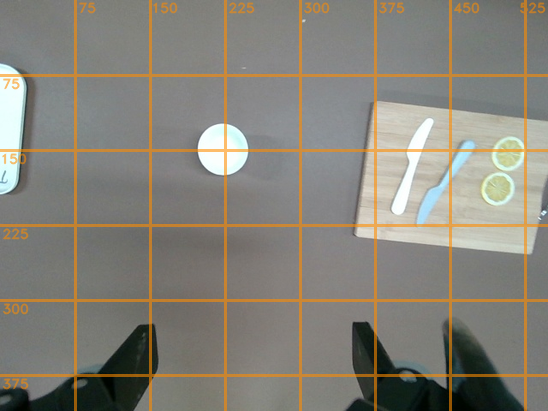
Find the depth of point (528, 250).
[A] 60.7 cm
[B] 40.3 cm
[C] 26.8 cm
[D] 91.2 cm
[A]
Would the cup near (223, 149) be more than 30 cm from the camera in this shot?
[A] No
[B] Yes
[B]
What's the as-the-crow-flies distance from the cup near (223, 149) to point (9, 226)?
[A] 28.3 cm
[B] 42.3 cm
[B]
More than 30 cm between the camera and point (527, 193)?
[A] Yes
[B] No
[A]
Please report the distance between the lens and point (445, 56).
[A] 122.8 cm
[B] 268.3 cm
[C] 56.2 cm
[C]
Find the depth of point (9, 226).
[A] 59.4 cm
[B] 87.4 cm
[A]
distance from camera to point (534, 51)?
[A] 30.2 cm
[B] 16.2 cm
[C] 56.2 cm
[C]
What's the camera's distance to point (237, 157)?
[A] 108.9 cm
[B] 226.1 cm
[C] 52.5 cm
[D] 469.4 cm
[C]
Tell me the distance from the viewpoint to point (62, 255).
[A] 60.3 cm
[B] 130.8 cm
[A]
